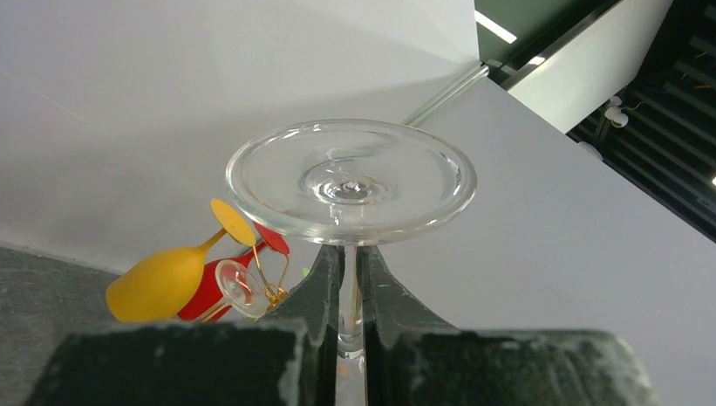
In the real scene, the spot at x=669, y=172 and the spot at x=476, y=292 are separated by 257.2 cm, point to point.
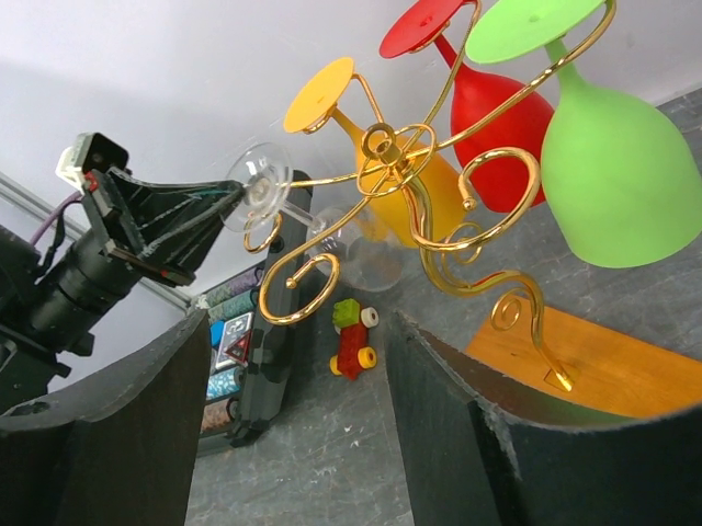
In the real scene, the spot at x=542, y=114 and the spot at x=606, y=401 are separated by 25.2 cm, point to point.
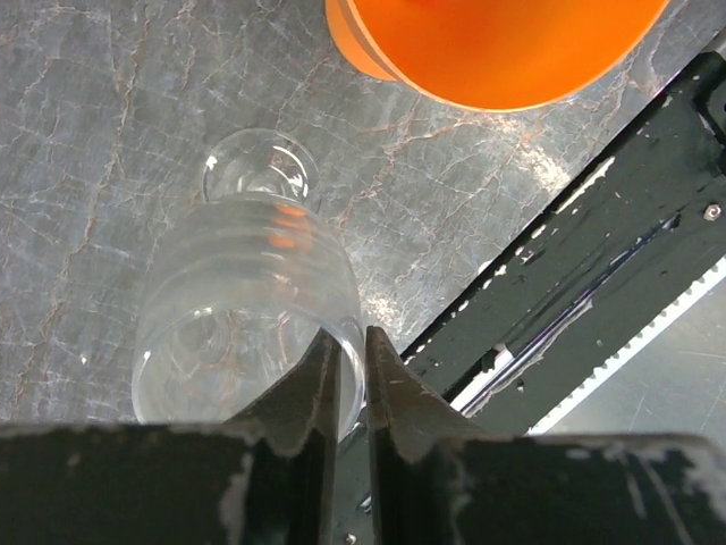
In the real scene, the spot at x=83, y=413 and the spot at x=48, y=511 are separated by 35.4 cm, point to point.
